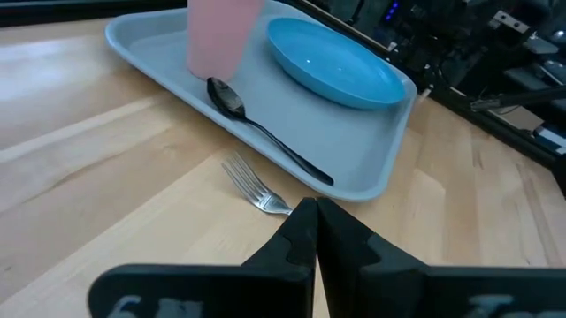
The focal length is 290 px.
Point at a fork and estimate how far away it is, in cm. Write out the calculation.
Location: (258, 193)
Opposite edges: (226, 159), (278, 213)
Apparent size = sqrt((278 - 226)^2 + (213 - 159)^2) = 75 px
Actual size: about 6.9 cm
Depth = focal length * actual size / apparent size = 290 * 6.9 / 75 = 26.7 cm
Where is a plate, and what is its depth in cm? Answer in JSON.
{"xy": [329, 63], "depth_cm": 50.0}
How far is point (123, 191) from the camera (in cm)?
20.8
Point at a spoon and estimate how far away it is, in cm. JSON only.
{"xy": [225, 97], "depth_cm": 30.6}
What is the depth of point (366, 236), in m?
0.073
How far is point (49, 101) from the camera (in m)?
0.240
